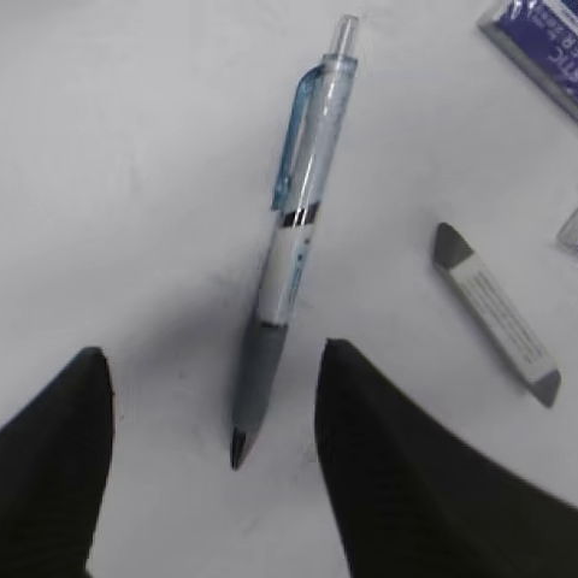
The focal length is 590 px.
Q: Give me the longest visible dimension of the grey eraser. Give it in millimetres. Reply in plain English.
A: Physically, the grey eraser is about 64 millimetres in length.
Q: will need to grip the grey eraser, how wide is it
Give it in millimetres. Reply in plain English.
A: The span of the grey eraser from edge to edge is 11 millimetres.
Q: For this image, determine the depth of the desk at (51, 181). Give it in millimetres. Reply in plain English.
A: Looking through the camera, the desk is about 179 millimetres away.
